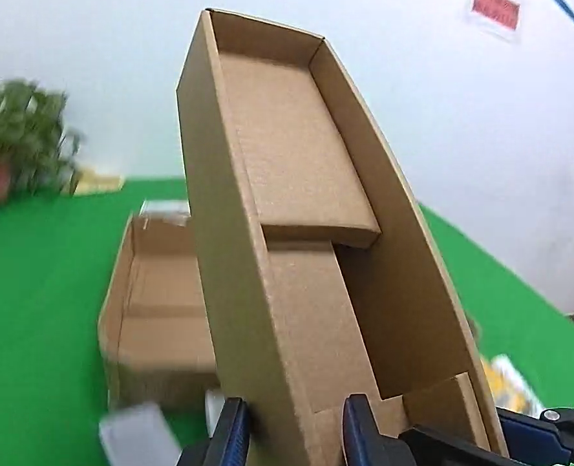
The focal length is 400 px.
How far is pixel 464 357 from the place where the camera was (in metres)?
0.146

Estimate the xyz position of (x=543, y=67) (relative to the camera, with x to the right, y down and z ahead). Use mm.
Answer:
(1230, -878, 1542)

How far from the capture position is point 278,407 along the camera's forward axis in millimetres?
107

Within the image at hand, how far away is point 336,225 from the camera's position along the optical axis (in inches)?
7.51

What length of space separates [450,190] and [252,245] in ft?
5.680

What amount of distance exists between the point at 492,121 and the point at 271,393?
6.043ft

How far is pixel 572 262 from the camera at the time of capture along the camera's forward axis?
2185 millimetres

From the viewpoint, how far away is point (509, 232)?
1891 millimetres

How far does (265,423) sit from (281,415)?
0.038ft

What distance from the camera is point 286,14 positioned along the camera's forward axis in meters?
1.125

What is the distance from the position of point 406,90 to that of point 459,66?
289 millimetres

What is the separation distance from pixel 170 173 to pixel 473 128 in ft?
4.151

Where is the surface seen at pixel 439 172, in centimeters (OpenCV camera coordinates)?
(65.5, -28.0, 162.5)

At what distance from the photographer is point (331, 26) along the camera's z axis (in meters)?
1.231

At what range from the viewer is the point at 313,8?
3.834 ft

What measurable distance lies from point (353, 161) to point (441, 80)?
1.479m

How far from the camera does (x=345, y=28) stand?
1248mm

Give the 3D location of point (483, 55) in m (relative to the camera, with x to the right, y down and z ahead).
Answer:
(0.822, -0.801, 1.448)
